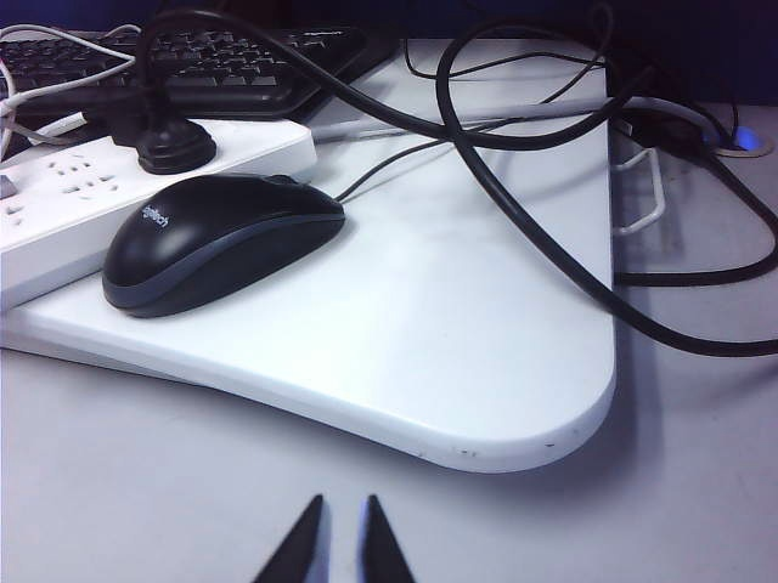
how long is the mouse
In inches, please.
3.9
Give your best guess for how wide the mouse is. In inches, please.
2.2
